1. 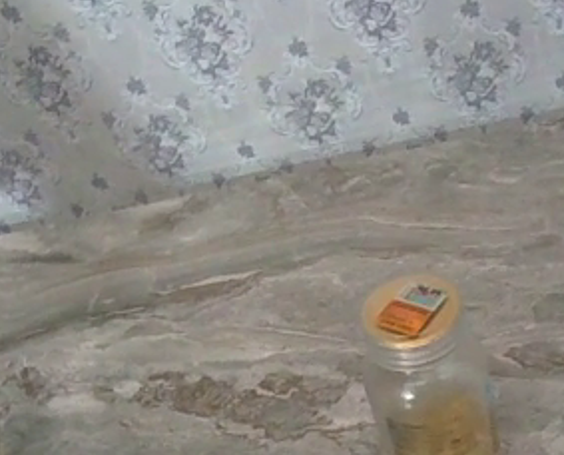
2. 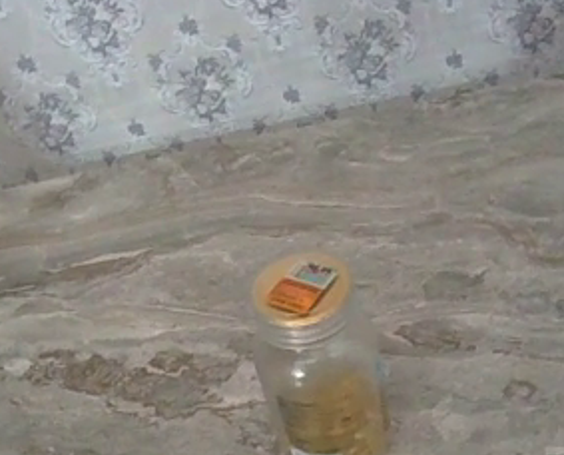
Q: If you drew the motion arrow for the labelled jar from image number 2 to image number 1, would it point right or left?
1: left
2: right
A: 2
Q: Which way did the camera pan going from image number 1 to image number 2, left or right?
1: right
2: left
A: 1
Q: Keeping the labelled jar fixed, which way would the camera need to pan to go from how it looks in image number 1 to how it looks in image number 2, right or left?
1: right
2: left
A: 1
